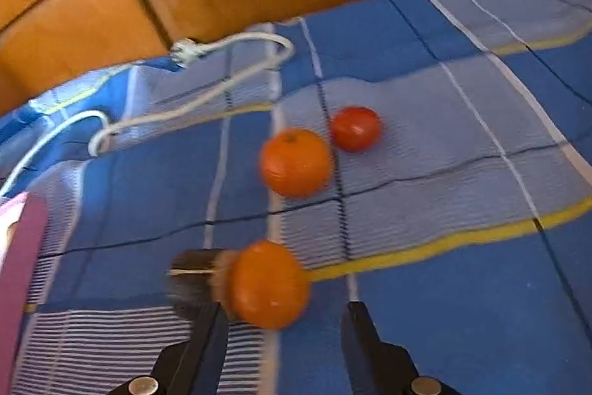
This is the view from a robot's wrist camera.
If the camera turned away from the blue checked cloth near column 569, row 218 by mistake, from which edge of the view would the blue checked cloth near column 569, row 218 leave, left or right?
right
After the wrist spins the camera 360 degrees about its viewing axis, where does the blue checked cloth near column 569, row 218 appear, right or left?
right
